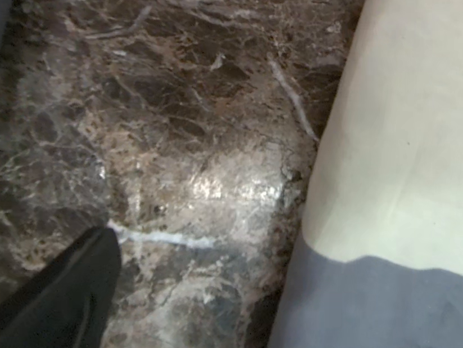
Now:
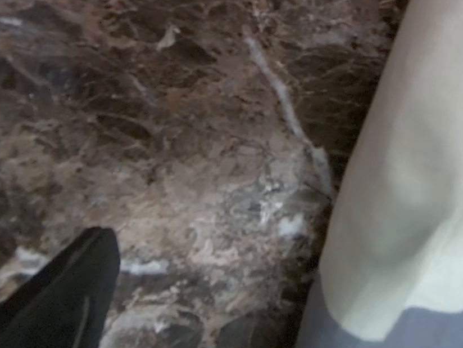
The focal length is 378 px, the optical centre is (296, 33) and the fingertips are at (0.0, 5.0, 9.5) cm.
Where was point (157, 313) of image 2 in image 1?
[205, 284]
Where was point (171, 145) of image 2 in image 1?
[218, 141]
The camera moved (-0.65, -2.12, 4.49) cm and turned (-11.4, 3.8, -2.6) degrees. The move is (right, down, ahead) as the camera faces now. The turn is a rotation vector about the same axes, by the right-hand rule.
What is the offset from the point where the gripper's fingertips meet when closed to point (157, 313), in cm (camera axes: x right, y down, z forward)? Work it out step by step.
In image 1: (205, 284)
Lens distortion: small
With the camera's turn undone = (205, 284) rotated by (11.4, -3.8, 2.6) degrees = (180, 186)
Parallax in y = 186 - 313 = -127 px
Pixels from centre = 186 - 33 = 153 px
Depth = (focal length × move down - pixels from centre × move ahead) / parallax = (378 × (-2.12) - 153 × 4.49) / (-127) = (-801.36 - 686.97) / (-127) = -1488.33 / (-127) = 11.7 cm
Right of the camera ≈ -4.3 cm
Down from the camera ≈ 8.1 cm
Offset = (right, down, depth) - fingertips = (-4.3, 8.1, 11.7) - (0.0, 5.0, 9.5) = (-4.3, 3.1, 2.2) cm
If I closed now, would that point be between the fingertips? no
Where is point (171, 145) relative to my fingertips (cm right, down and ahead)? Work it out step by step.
In image 1: (218, 141)
Lens distortion: small
With the camera's turn undone = (218, 141) rotated by (11.4, -3.8, 2.6) degrees = (192, 60)
Parallax in y = 60 - 145 = -85 px
Pixels from centre = 60 - 33 = 27 px
Depth = (focal length × move down - pixels from centre × move ahead) / parallax = (378 × (-2.12) - 27 × 4.49) / (-85) = (-801.36 - 121.23) / (-85) = -922.59 / (-85) = 10.9 cm
Right of the camera ≈ -3.6 cm
Down from the camera ≈ 3.0 cm
Offset = (right, down, depth) - fingertips = (-3.6, 3.0, 10.9) - (0.0, 5.0, 9.5) = (-3.6, -2.0, 1.4) cm
If I closed now, would that point be between the fingertips? no
